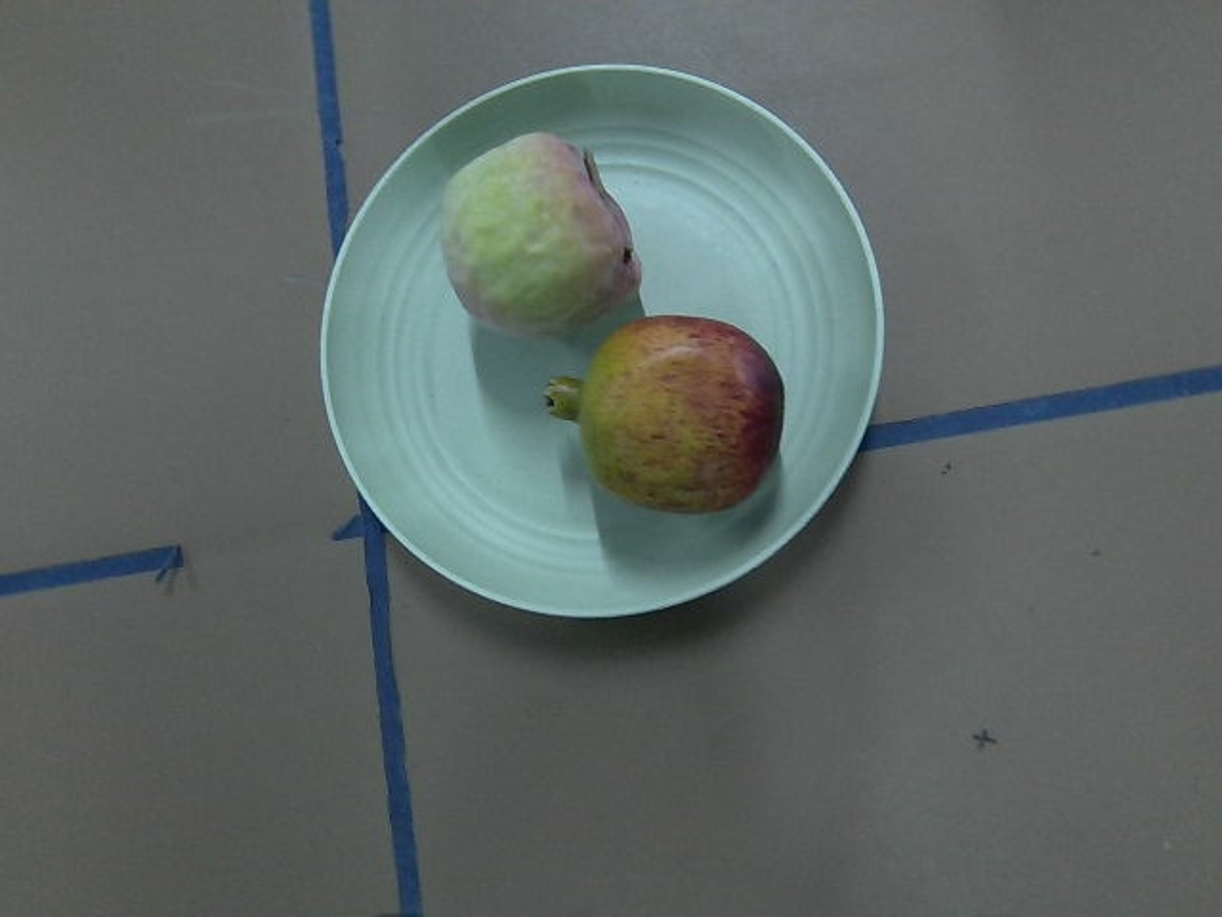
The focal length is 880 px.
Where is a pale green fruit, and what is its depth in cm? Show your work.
Location: (537, 239)
Endpoints: (488, 151), (577, 329)
Size in the image = √((577 - 488)² + (329 - 151)²) = 199 px
Physical size ≈ 7.1 cm
Distance from the camera = focal length · physical size / size in the image = 880 · 7.1 / 199 = 31.4 cm
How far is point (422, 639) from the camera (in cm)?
37.9
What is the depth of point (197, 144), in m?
0.42
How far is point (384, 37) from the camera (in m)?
0.42
